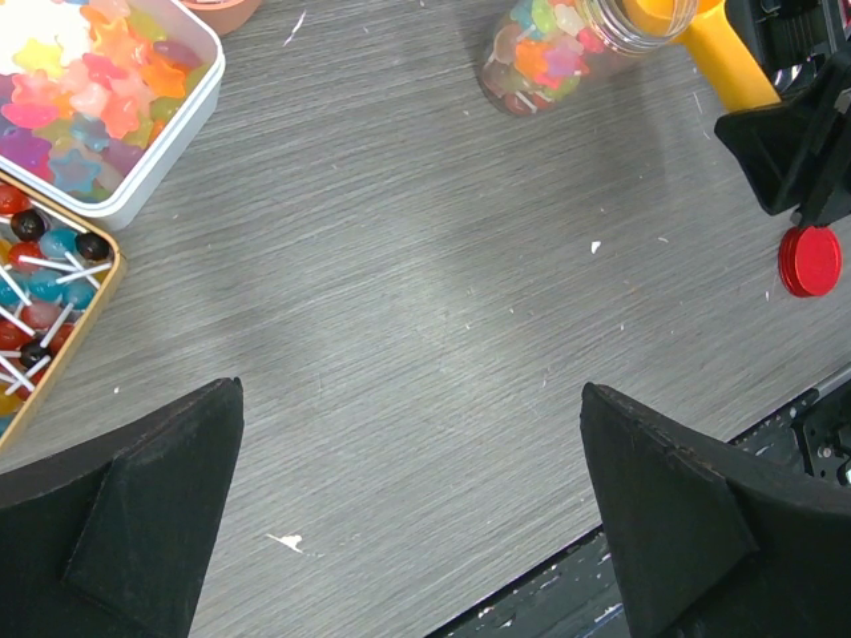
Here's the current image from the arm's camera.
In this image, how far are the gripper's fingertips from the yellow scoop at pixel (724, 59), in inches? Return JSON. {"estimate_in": 13.3}
